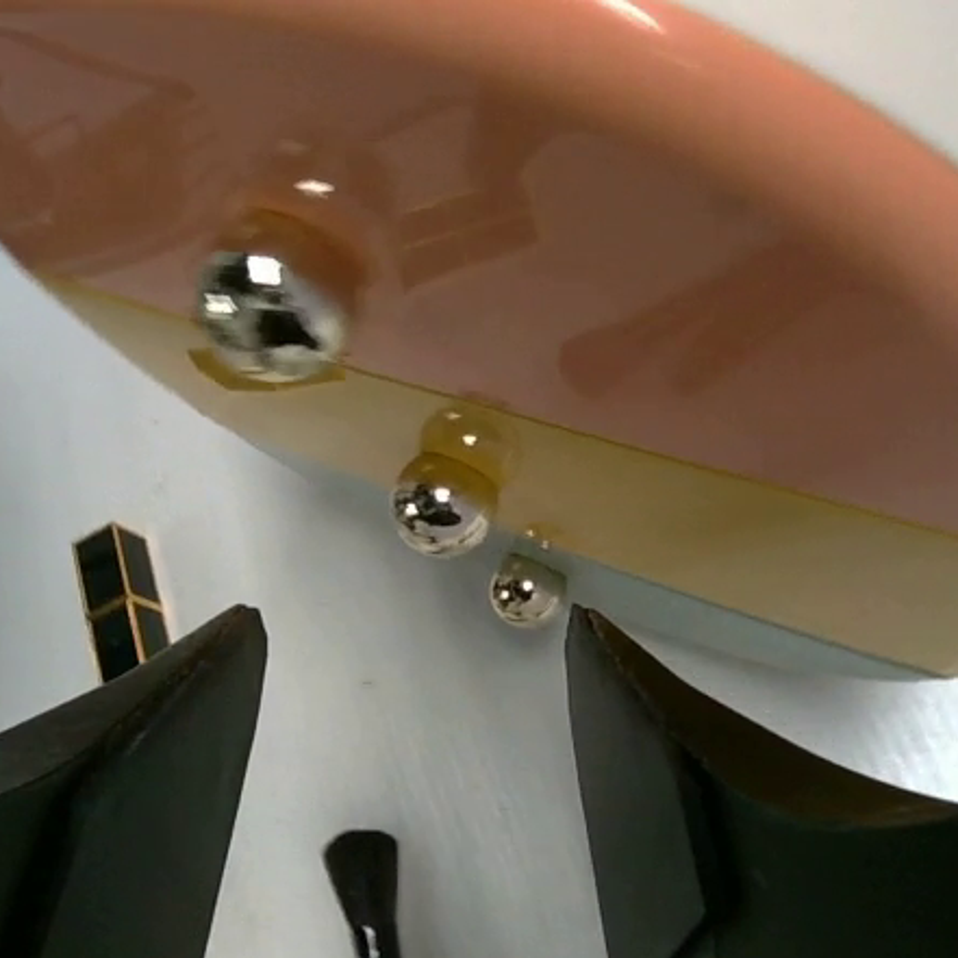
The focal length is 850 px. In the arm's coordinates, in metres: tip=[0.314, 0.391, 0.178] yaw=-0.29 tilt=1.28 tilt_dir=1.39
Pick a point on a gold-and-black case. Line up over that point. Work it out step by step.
Gold-and-black case: pixel (120, 598)
Where the gripper would land: (585, 747)
Gap right in the image: about -0.183 m
Gap up in the image: about 0.062 m
Image right, in the arm's axes = (cos(yaw), sin(yaw)) = (cos(-0.29), sin(-0.29)) = (0.958, -0.286)
Image up, in the arm's axes = (-sin(yaw), cos(yaw)) = (0.286, 0.958)
Move = gap right * image right + gap up * image up = -0.183 * (0.958, -0.286) + 0.062 * (0.286, 0.958) = (-0.158, 0.112) m
Target = tip + move = (0.314, 0.391) + (-0.158, 0.112) = (0.156, 0.503) m
Distance to move = sqrt((-0.158)^2 + 0.112^2) = 0.194 m
Lined up to begin with (within 0.02 m)? 0.194 >= 0.02, so no
